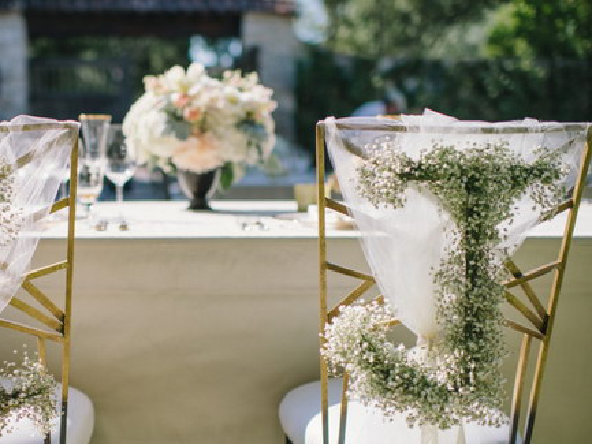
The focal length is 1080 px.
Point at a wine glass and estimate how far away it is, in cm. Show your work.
Location: (119, 165)
Edges: (116, 125), (123, 228)
Apparent size = √((123 - 116)² + (228 - 125)²) = 103 px
True size ≈ 20.6 cm
Depth = focal length × true size / apparent size = 1080 × 20.6 / 103 = 216.0 cm
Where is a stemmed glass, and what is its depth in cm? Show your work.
Location: (92, 159)
Edges: (88, 220), (96, 114)
Apparent size = √((96 - 88)² + (220 - 114)²) = 106 px
True size ≈ 20.7 cm
Depth = focal length × true size / apparent size = 1080 × 20.7 / 106 = 210.9 cm
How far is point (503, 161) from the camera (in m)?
1.502
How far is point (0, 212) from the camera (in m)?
1.524
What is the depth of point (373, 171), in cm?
151.3
